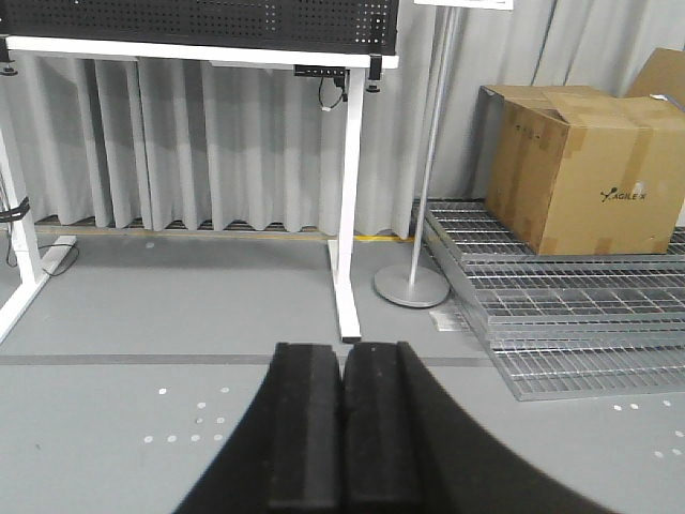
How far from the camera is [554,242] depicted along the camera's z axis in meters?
1.771

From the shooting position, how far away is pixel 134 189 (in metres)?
2.131

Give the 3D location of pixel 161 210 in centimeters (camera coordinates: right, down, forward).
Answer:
(-72.4, -12.5, 212.6)

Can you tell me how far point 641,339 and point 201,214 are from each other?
166.9 cm

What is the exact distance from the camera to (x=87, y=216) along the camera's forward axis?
7.190 feet

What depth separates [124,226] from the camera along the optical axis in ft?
7.047

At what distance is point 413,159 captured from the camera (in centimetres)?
213.3

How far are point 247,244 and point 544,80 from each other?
4.601 ft

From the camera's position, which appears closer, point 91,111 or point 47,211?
point 91,111

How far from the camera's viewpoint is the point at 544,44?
213.5 centimetres

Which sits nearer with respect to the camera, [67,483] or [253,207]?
[67,483]

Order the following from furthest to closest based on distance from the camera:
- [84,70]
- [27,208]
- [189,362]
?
[84,70] → [27,208] → [189,362]

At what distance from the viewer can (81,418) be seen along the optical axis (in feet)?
4.252

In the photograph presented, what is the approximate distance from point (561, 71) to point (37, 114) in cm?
203.9

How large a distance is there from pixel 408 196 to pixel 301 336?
0.854 metres

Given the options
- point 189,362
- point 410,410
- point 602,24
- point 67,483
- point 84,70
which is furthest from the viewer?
point 602,24

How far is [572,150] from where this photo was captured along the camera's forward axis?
5.331ft

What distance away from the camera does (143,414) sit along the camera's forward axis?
4.324ft

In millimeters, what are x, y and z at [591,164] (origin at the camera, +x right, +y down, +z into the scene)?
(776, -241, 1655)

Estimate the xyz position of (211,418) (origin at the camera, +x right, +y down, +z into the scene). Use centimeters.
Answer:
(-32.5, 44.0, 132.6)

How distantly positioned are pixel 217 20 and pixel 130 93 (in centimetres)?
82.1

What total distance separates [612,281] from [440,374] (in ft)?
2.494

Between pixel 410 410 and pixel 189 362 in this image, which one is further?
pixel 189 362
